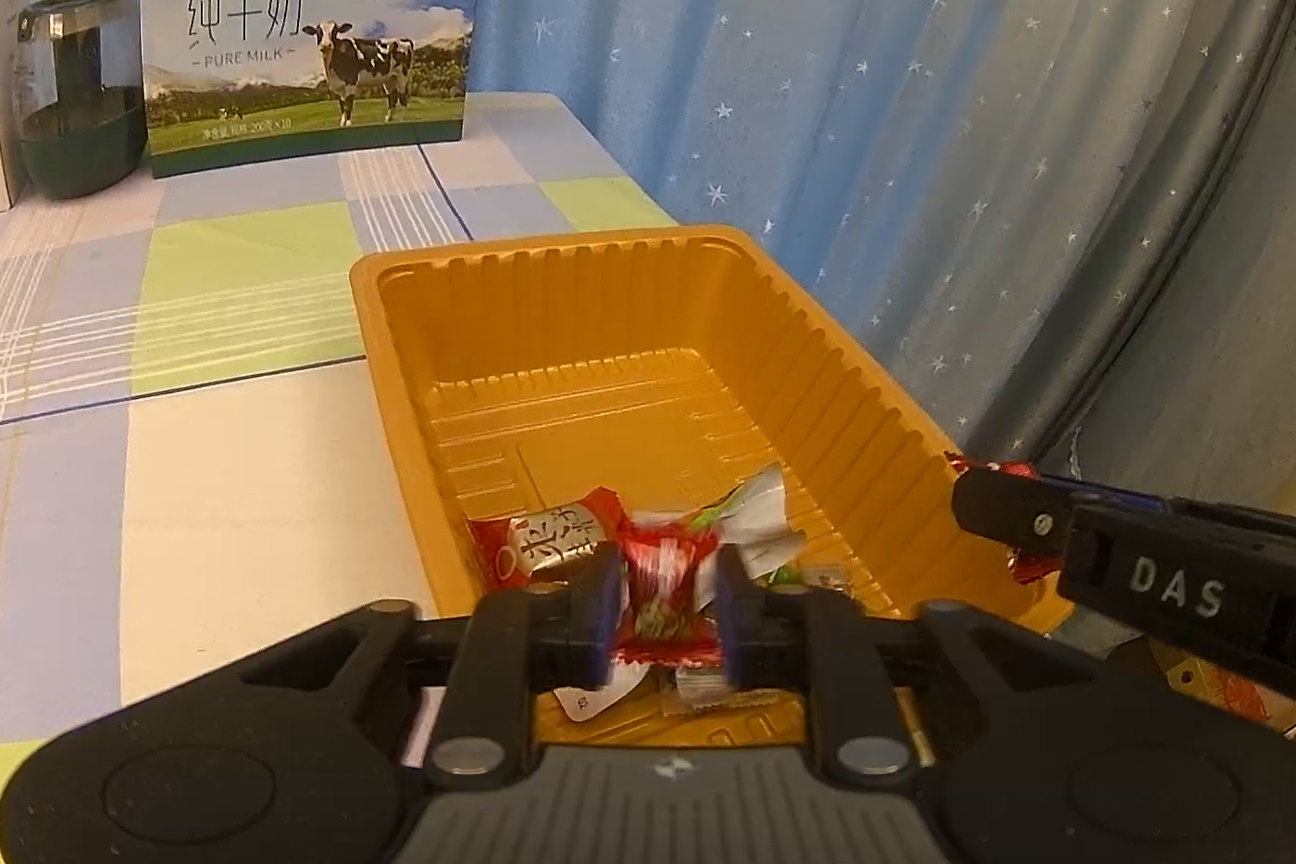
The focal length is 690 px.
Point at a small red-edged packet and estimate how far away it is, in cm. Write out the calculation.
Location: (661, 629)
Endpoints: (667, 664), (669, 525)
Apparent size = √((669 − 667)² + (664 − 525)²) = 139 px
Real size ≈ 3.1 cm
Distance from the camera = focal length × real size / apparent size = 690 × 3.1 / 139 = 15.4 cm
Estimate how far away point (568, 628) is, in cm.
9.6
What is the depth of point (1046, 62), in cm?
78.4
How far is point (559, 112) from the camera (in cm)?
65.0
